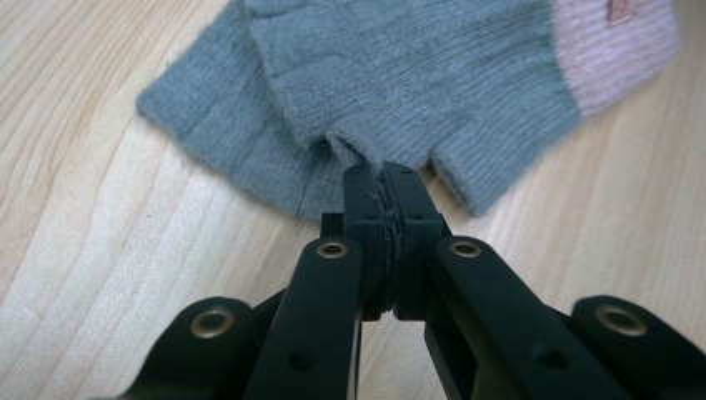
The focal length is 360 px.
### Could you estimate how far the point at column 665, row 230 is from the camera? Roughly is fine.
about 14 centimeters

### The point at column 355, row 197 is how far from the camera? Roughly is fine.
about 9 centimeters

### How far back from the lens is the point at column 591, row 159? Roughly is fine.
about 14 centimeters

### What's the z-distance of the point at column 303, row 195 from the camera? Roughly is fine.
about 11 centimeters

